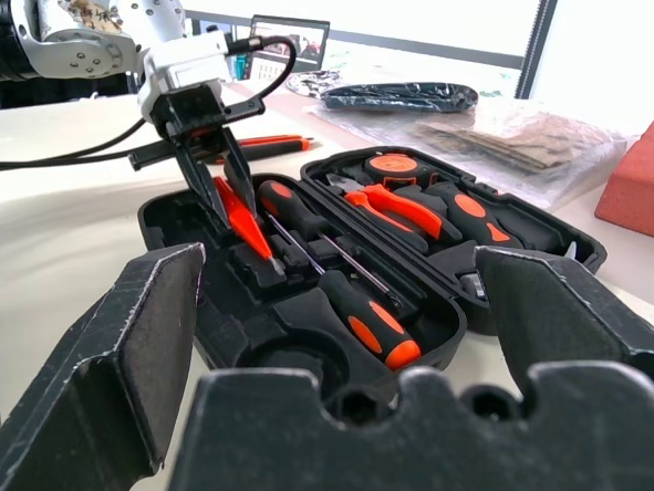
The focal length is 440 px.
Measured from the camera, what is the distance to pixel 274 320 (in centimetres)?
26.1

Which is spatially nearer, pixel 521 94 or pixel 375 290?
pixel 375 290

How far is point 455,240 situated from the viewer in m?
0.34

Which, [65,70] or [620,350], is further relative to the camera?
[65,70]

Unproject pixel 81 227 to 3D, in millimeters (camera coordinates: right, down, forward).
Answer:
(-210, -16, 367)

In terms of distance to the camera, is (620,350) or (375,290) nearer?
(620,350)

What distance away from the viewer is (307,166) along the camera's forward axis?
0.43 m

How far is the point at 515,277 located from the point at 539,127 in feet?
1.87

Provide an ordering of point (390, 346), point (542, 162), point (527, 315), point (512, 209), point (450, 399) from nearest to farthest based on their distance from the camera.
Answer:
1. point (450, 399)
2. point (527, 315)
3. point (390, 346)
4. point (512, 209)
5. point (542, 162)

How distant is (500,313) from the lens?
0.303ft

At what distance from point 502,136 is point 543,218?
0.21 meters

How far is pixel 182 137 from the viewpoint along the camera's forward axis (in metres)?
0.31

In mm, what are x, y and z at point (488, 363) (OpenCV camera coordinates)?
(97, 71, 267)

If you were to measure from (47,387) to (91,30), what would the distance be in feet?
1.10

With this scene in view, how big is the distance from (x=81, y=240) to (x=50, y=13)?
16.8cm

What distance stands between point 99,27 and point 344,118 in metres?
0.39

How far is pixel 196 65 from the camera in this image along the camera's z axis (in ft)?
0.93

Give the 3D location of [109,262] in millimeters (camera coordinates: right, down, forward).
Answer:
(-165, 13, 328)

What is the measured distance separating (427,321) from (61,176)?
0.40 meters

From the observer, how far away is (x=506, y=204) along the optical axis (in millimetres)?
387

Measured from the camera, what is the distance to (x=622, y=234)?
41.2 centimetres

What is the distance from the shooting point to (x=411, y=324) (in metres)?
0.27

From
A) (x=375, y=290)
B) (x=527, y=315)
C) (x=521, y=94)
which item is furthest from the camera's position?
(x=521, y=94)
